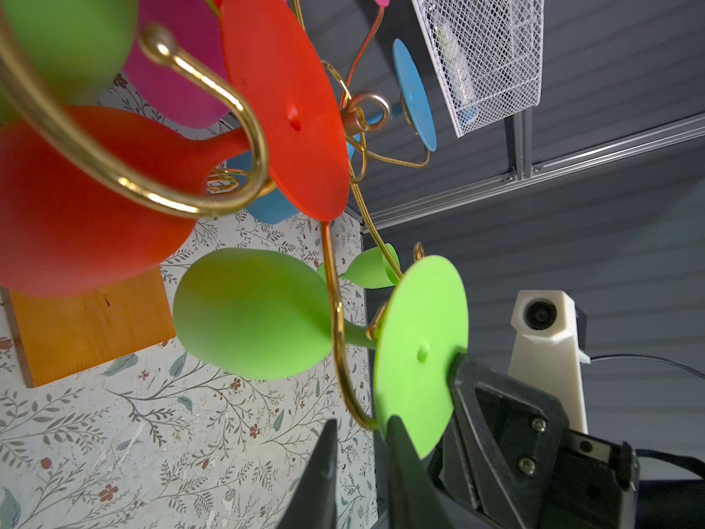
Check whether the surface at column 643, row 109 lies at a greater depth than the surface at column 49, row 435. yes
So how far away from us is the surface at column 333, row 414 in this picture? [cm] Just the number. 61
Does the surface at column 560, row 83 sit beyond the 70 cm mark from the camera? no
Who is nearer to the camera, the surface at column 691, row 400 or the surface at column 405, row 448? surface at column 405, row 448
